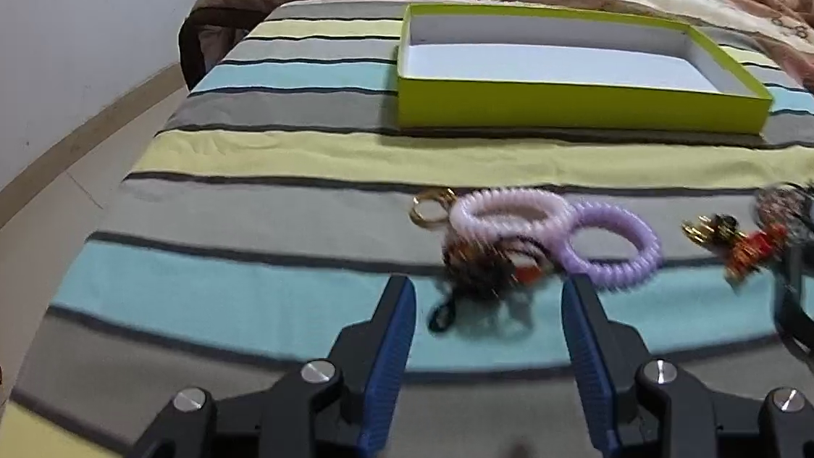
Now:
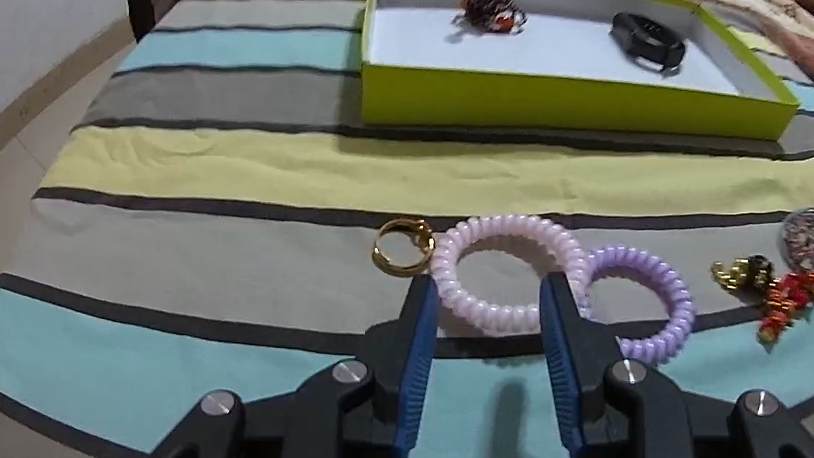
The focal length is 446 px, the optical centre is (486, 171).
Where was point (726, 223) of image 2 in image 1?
[699, 194]
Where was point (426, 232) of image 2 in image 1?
[452, 198]
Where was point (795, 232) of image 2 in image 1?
[767, 201]
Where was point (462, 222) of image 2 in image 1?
[477, 191]
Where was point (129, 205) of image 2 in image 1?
[212, 182]
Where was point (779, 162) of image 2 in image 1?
[758, 150]
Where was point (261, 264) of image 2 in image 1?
[320, 217]
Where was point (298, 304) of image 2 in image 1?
[347, 242]
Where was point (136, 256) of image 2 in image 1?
[218, 214]
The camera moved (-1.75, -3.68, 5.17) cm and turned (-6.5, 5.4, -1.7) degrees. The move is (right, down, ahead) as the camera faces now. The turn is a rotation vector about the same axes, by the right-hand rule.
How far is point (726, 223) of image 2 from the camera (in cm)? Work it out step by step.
Match in image 1: (699, 194)
Lens distortion: too large to triangulate
Depth by eye ≈ 19.8 cm
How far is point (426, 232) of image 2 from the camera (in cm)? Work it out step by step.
Match in image 1: (452, 198)
Lens distortion: small
Corrected for the turn = (452, 198) rotated by (6.5, -5.4, 1.7) degrees = (409, 146)
Shift in y = 146 - 232 = -86 px
Pixels from centre = 146 - 171 = -25 px
Depth = (focal length * move down - pixels from centre * move ahead) / shift = (446 * (-3.68) - (-25) * 5.17) / (-86) = (-1641.28 - (-129.25)) / (-86) = -1512.03 / (-86) = 17.6 cm
